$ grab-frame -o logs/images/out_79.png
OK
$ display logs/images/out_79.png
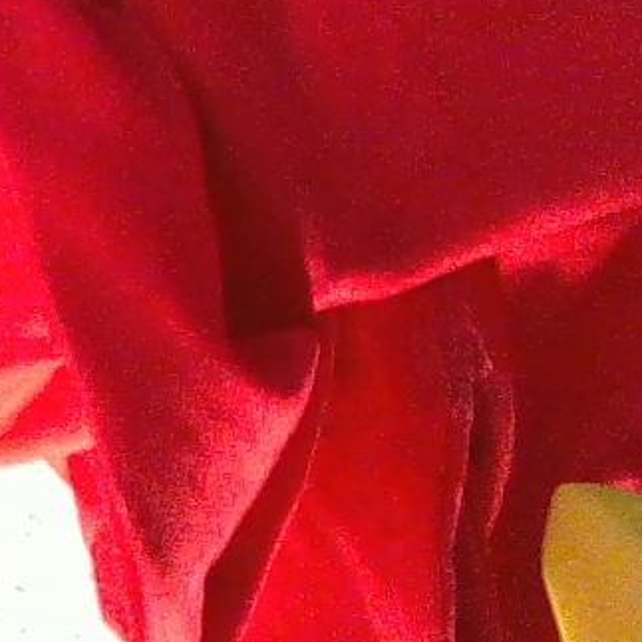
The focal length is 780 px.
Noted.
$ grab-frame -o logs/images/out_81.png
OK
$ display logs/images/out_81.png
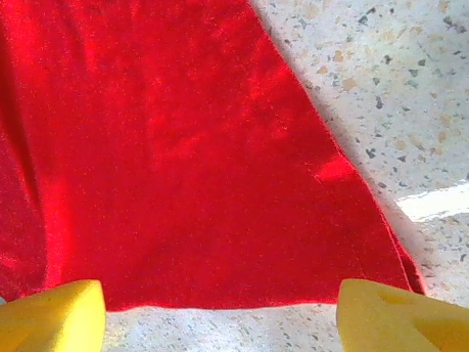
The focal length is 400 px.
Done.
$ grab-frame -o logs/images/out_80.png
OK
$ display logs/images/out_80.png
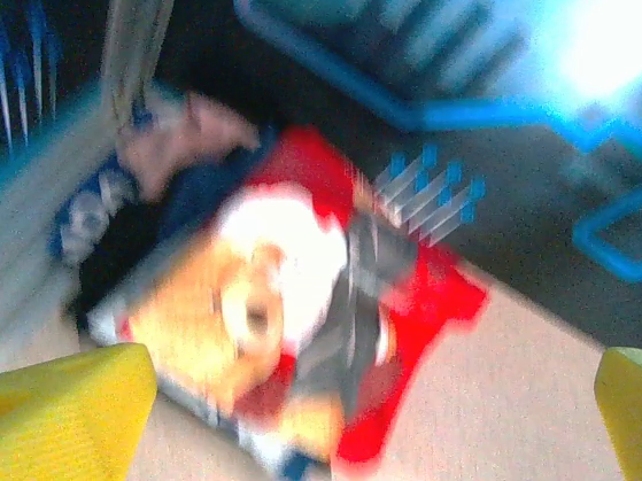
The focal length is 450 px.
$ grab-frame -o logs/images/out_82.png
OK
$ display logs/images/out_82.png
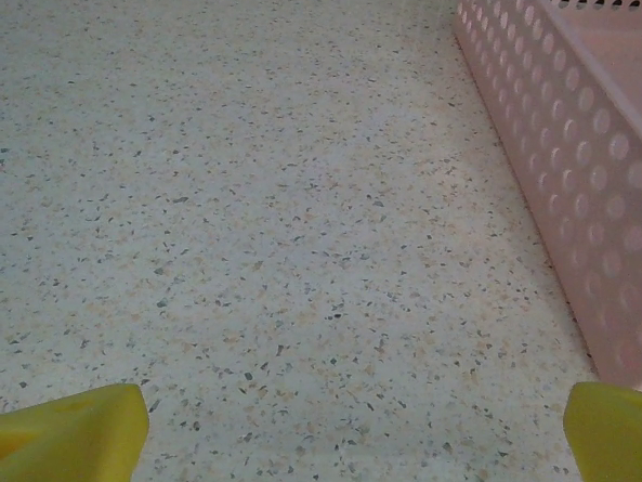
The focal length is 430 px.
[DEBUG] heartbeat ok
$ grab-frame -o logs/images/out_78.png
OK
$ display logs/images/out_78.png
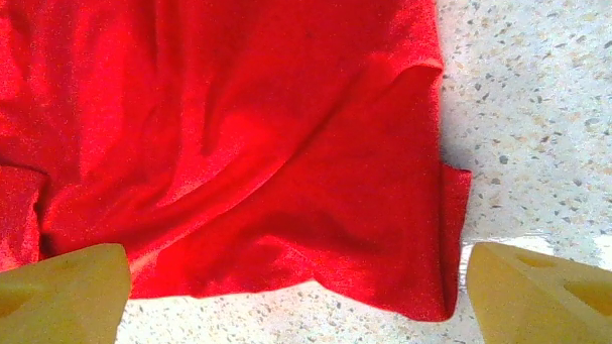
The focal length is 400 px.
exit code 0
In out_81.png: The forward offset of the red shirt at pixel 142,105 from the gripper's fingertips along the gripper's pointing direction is 0.099 metres.
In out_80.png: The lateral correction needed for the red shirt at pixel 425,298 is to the right.
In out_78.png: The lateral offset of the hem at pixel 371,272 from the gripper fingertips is 0.039 metres to the right.
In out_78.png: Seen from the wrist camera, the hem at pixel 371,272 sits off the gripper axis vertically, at 0.087 metres down.
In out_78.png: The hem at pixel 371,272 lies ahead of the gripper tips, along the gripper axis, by 0.075 metres.
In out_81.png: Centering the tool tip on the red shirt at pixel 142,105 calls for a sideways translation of 0.033 metres to the left.
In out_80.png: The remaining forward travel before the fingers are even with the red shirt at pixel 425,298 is 0.230 metres.
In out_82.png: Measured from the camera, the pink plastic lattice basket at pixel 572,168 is 0.177 metres away.
